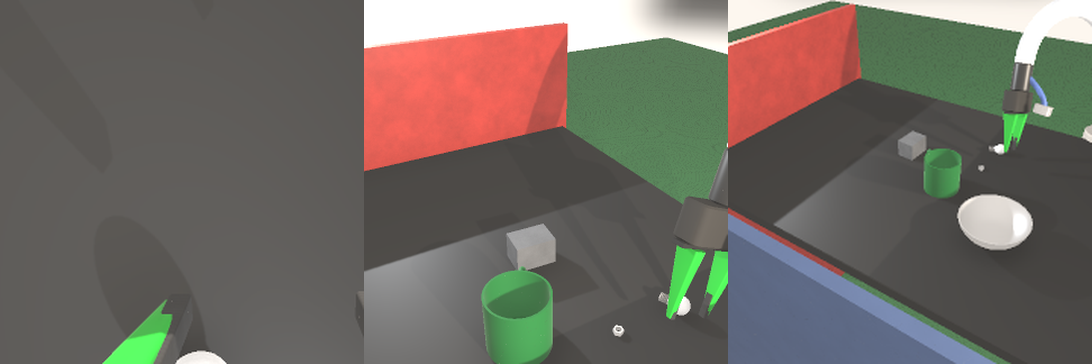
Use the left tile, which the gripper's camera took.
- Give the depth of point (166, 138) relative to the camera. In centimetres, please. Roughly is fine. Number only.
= 14
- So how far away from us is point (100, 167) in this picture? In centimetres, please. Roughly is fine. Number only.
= 14
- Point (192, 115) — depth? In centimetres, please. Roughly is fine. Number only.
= 14
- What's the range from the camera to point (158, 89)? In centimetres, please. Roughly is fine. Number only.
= 14
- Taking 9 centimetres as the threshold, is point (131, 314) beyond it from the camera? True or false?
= true
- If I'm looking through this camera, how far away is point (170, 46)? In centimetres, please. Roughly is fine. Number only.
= 14
